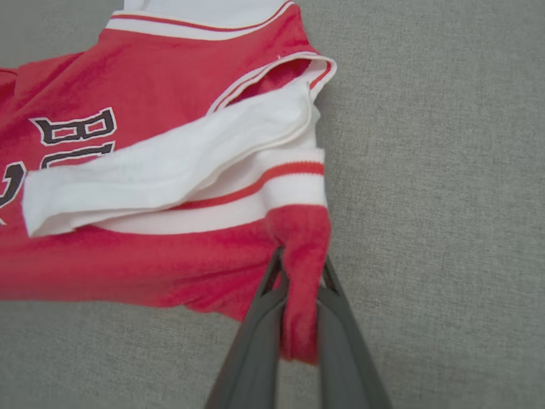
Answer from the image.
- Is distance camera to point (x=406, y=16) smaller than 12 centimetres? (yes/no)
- No
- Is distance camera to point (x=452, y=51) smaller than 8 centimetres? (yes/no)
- No
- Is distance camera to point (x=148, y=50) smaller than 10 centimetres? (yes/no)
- No
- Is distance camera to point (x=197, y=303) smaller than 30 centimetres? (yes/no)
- Yes
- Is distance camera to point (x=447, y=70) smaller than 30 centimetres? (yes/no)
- Yes
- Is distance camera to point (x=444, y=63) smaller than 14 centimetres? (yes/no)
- No
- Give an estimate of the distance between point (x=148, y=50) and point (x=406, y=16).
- About 19.7 centimetres
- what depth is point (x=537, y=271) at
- About 13.1 centimetres
